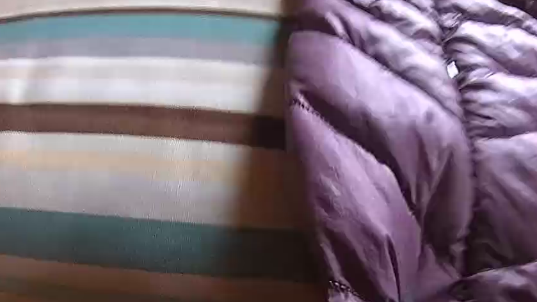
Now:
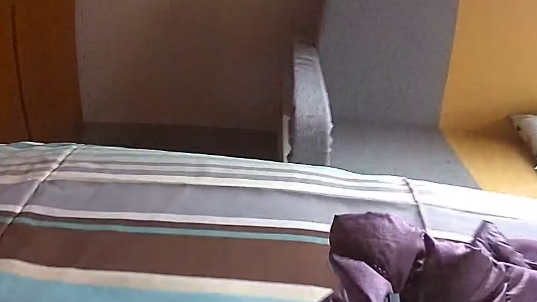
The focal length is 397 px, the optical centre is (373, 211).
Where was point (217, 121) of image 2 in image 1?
out of view
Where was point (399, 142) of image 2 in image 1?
out of view
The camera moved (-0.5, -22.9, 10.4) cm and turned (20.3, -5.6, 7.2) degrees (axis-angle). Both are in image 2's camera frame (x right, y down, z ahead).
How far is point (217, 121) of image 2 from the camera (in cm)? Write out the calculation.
Match in image 1: out of view, so can't triangulate
Estimated depth ≈ 136.3 cm
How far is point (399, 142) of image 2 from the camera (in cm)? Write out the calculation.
Match in image 1: out of view, so can't triangulate
Estimated depth ≈ 100.0 cm
